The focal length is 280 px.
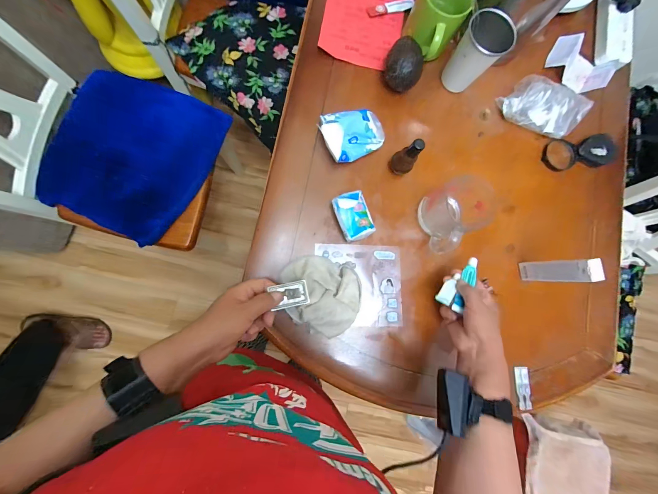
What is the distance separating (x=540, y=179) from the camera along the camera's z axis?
1.734 feet

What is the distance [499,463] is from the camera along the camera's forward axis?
1.003 ft

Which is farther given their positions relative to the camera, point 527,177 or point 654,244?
point 654,244

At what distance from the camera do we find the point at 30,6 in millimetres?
740

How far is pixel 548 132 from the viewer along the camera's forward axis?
53.3 cm

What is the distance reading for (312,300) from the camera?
0.411 metres

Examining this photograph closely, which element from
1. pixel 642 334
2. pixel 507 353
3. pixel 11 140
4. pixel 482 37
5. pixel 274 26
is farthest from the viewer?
pixel 642 334

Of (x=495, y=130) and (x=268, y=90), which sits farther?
(x=268, y=90)

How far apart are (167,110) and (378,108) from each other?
55.4 centimetres

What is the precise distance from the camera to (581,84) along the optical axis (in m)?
0.564

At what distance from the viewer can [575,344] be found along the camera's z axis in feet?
1.644

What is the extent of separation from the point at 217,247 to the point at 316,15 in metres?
0.954

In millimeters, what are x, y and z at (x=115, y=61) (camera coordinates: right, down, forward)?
(-751, -651, 973)

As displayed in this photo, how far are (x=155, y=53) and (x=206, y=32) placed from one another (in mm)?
155

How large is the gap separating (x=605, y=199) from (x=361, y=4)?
0.604 meters

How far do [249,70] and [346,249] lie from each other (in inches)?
26.00

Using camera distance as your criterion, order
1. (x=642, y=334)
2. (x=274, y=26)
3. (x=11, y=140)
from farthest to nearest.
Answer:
1. (x=642, y=334)
2. (x=274, y=26)
3. (x=11, y=140)

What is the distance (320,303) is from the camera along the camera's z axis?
1.339 ft

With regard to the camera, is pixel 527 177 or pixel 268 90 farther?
pixel 268 90

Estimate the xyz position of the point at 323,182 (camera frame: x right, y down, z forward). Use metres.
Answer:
(-0.009, -0.114, 0.490)

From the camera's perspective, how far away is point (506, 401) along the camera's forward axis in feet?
1.127

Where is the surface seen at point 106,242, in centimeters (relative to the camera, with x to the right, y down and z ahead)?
(-87.0, -1.7, 107.9)

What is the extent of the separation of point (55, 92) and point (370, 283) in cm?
93.3
